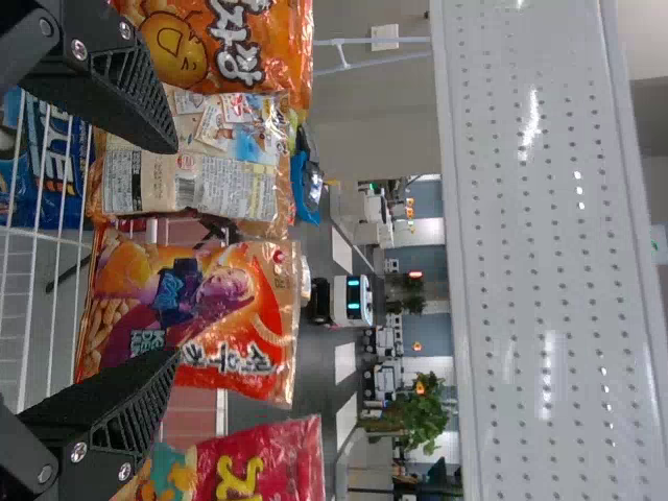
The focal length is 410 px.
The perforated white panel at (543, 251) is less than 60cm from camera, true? yes
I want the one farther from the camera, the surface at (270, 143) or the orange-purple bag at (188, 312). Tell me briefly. the surface at (270, 143)
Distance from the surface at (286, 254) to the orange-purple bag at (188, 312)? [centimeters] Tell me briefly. Roughly 11.6cm in a straight line.
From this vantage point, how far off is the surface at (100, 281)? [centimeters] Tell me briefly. Around 37.8cm.
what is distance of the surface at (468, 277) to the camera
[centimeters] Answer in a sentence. The camera is 40.7cm from the surface at (468, 277).
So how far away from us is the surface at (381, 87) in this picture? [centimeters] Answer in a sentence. The camera is 176.5cm from the surface at (381, 87).
